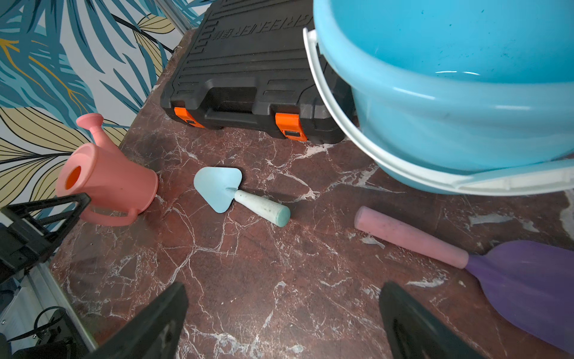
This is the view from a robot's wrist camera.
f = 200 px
If the hand sits mid-frame, which side of it, left or right, has less room to spare because of the pink handle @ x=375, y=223? Answer: right
Looking at this photo's reflection in a mirror, which side of the picture is the bucket @ x=499, y=72 on, right or left? Answer: left
Splitting the image down the middle and listing items per half, on which half's list, right or left, does the bucket @ x=499, y=72 appear? Answer: right
To remove the pink handle from the shot by discarding one half, left or right, which half goes? Answer: right
